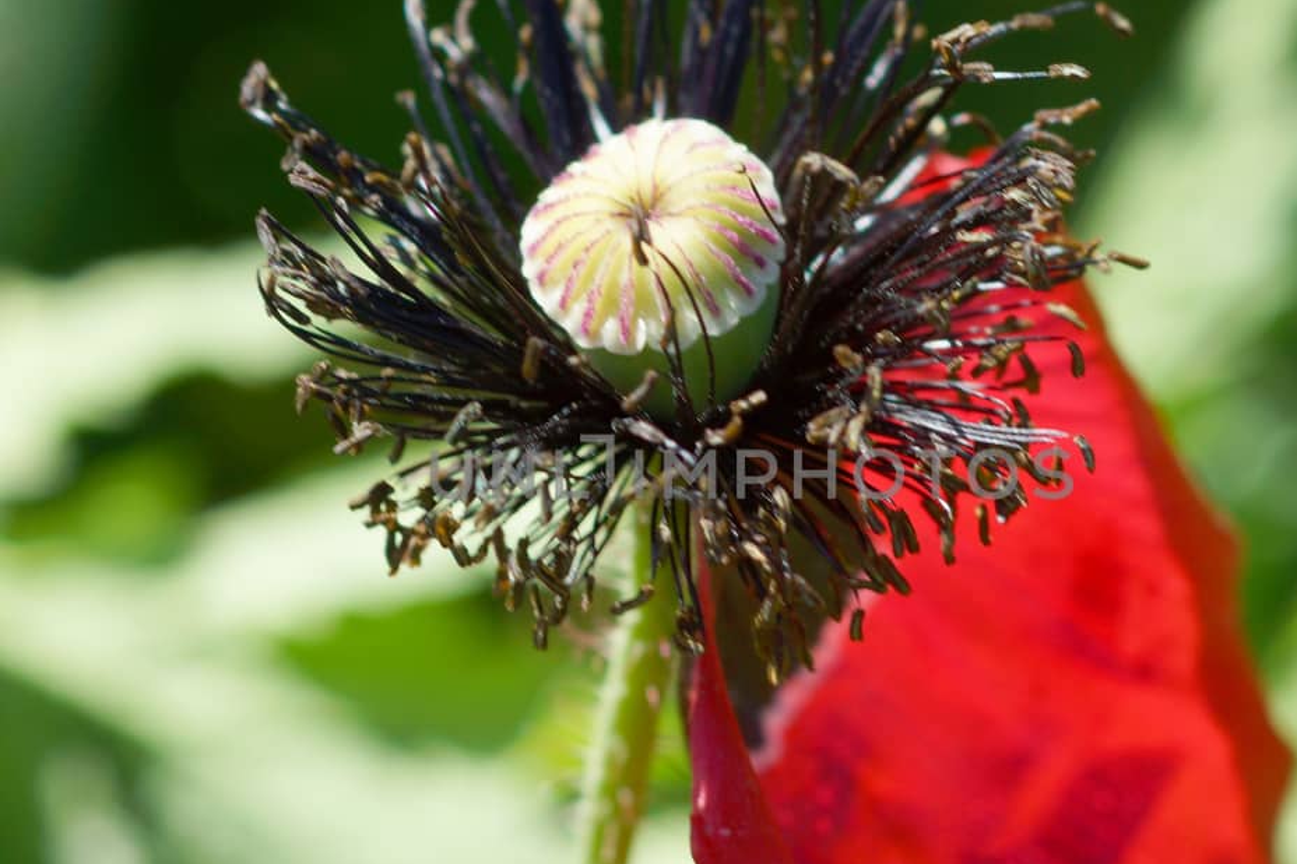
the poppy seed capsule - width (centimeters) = 1.0
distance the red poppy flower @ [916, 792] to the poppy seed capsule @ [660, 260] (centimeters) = 2.9
